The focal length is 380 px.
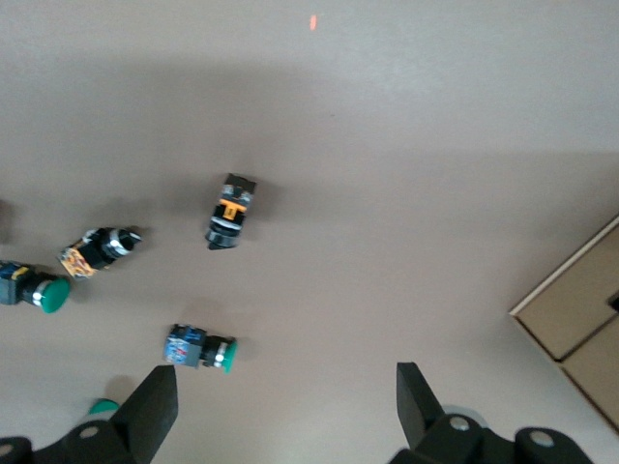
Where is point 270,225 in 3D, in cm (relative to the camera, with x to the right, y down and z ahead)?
(-4.4, -0.8, 39.5)

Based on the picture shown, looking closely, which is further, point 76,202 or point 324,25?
point 76,202

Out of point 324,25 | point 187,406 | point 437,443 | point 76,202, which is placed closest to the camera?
point 437,443

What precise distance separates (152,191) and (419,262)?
0.961 ft

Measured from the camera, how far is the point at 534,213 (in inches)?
15.65

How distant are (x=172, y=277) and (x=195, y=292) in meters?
0.030

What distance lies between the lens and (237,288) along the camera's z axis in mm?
423

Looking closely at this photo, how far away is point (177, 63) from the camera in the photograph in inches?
13.03

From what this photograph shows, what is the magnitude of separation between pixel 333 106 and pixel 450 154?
0.126 meters

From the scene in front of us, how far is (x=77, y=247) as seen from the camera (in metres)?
0.368

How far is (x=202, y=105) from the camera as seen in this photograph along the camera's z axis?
345 millimetres

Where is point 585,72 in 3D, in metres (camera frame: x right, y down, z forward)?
(0.254, -0.149, 0.344)

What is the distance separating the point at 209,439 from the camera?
51.7 cm

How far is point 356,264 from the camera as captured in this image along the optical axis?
0.416 metres

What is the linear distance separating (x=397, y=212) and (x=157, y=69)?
10.50 inches

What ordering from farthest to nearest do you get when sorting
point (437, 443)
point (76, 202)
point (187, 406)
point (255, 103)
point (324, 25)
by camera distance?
1. point (187, 406)
2. point (76, 202)
3. point (255, 103)
4. point (324, 25)
5. point (437, 443)

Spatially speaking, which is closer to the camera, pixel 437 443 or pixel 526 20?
pixel 437 443

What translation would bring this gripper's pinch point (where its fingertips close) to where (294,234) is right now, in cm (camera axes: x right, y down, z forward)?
(-0.8, -5.9, 23.5)

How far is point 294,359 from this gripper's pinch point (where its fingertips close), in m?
0.318

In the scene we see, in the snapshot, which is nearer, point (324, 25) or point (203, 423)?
point (324, 25)

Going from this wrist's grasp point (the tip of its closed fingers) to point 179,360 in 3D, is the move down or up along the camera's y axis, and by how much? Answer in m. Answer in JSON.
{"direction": "down", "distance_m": 0.085}

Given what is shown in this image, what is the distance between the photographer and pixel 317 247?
1.333 ft

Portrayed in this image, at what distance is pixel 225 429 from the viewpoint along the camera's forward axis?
1.678ft

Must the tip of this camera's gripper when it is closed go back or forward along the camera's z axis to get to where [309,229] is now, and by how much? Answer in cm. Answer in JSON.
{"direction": "forward", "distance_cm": 23.4}

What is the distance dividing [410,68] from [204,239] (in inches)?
10.40

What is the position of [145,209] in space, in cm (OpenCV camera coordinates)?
(-17.1, -2.5, 38.3)

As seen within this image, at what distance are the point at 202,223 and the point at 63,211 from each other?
14.2 cm
